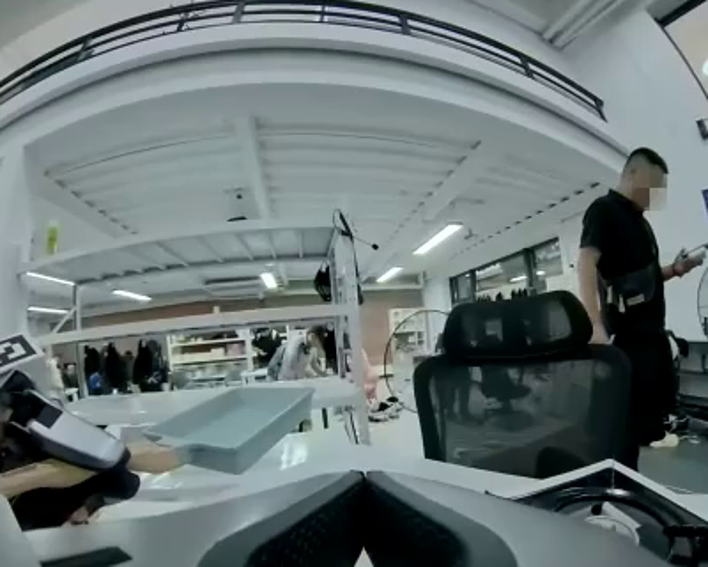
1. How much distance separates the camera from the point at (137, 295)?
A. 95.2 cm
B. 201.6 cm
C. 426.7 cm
C
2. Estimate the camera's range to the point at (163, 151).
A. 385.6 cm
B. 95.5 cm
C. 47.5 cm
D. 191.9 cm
D
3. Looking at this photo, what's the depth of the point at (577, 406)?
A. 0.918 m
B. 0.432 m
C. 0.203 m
B
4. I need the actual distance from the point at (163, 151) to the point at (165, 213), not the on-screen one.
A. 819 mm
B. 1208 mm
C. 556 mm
B
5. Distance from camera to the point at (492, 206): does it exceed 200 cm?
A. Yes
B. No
A
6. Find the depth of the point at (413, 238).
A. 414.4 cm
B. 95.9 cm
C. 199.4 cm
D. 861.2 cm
A
